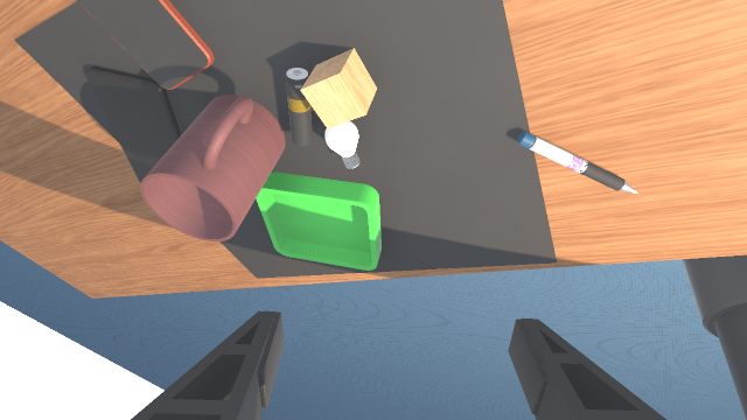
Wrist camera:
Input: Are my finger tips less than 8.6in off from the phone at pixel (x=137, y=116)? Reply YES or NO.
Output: NO
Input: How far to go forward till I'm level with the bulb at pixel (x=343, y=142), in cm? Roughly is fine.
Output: 23cm
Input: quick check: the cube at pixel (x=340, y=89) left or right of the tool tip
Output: left
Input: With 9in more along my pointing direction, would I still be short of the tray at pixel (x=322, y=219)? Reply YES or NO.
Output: YES
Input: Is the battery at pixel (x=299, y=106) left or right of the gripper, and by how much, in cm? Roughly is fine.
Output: left 7cm
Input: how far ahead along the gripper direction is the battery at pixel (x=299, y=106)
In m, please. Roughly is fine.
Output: 0.24m
